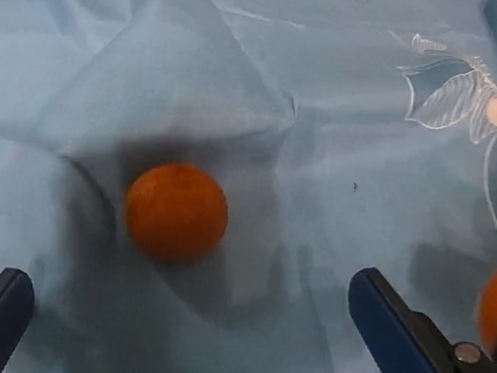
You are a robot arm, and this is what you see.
- Edge to edge, how wide is the orange fruit at pixel x=176, y=207? Measure in m. Digits only.
= 0.040
- Which would the camera see as farther away: the pale blue flowered cloth or the orange fruit at pixel x=176, y=207?
= pale blue flowered cloth
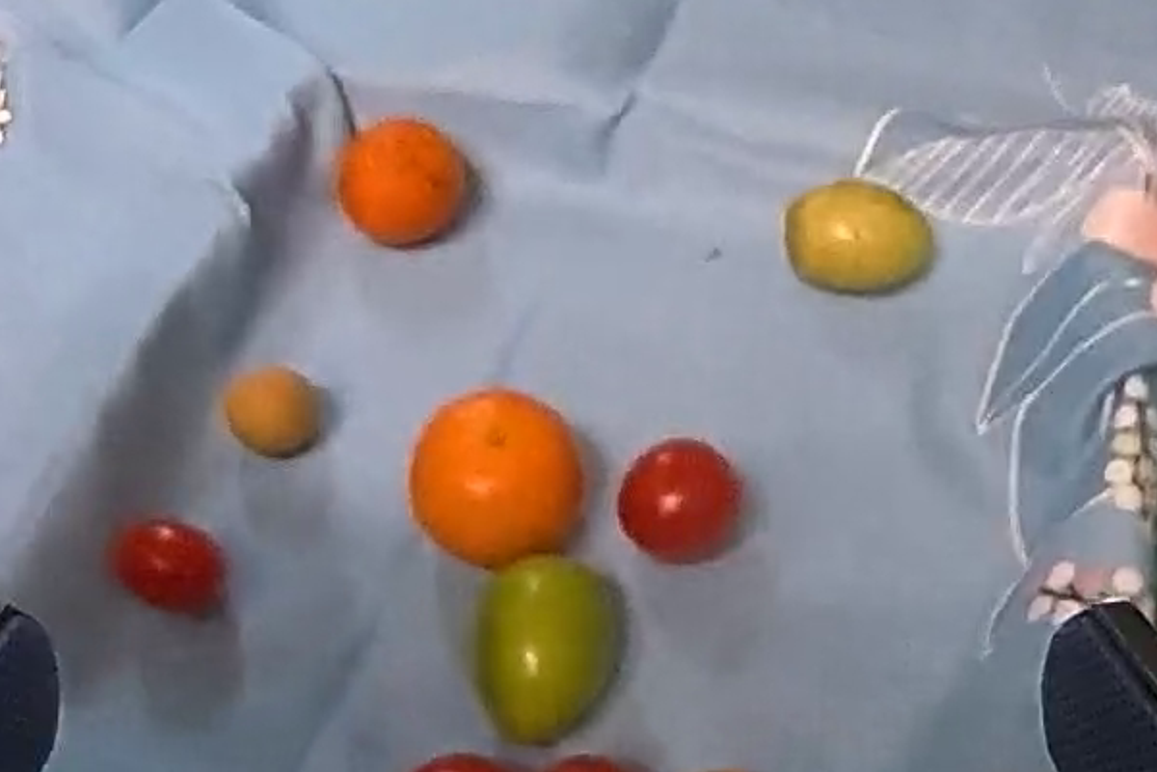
- Edge to edge, how wide is the oval green fruit at pixel x=554, y=618? Measure in m. Digits only.
= 0.034
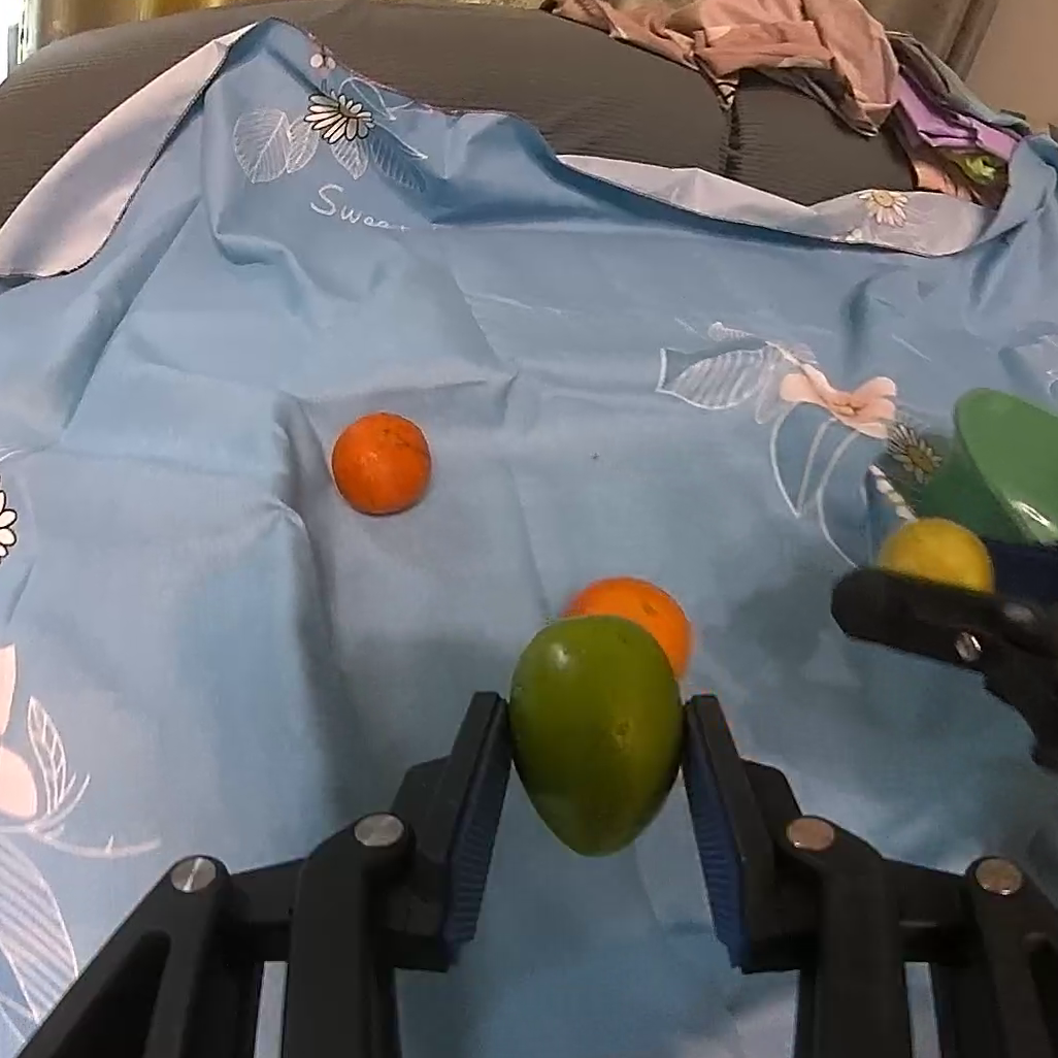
- Edge to edge, how wide is the green fruit at pixel x=593, y=687? Measure in m. Digits only.
= 0.030
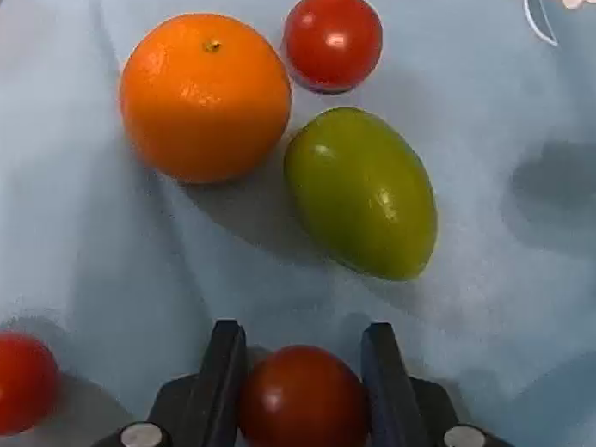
- Edge to edge, how wide is the small orange fruit at pixel x=205, y=88? Measure in m. Digits only.
= 0.043
